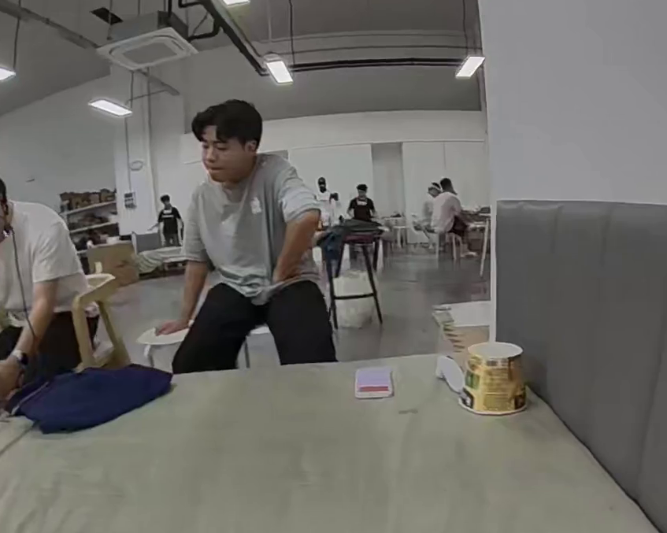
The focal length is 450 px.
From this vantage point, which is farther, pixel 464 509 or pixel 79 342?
pixel 79 342

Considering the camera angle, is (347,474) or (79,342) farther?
(79,342)

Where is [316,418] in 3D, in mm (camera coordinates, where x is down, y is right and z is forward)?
(273, -33, 780)

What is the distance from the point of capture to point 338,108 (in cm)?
799.4

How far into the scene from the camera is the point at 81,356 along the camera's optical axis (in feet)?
4.394

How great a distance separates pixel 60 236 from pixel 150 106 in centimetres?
775.9

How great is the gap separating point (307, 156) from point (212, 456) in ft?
25.002

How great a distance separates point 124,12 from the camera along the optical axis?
6360 mm

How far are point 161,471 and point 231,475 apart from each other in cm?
12.4

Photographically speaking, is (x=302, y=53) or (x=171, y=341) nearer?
(x=171, y=341)

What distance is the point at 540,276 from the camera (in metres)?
0.772

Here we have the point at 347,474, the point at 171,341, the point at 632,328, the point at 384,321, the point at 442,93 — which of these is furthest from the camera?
the point at 442,93

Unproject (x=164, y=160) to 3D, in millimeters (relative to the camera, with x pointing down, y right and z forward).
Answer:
(-2110, -3174, 8128)

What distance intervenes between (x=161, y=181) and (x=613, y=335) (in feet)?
28.288

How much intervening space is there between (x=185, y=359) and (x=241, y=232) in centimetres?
48.6

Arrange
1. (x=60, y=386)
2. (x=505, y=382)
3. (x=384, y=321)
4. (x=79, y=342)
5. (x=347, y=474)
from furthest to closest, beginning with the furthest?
1. (x=384, y=321)
2. (x=79, y=342)
3. (x=60, y=386)
4. (x=505, y=382)
5. (x=347, y=474)

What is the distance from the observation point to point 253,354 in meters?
1.556

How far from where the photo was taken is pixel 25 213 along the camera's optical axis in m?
1.369

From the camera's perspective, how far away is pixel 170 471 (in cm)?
62.5

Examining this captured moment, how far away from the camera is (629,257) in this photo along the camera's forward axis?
1.595ft

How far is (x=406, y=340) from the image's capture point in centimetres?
291.6

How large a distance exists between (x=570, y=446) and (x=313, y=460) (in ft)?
1.334

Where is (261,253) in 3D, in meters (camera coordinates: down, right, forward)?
(-0.049, -0.252, 1.588)
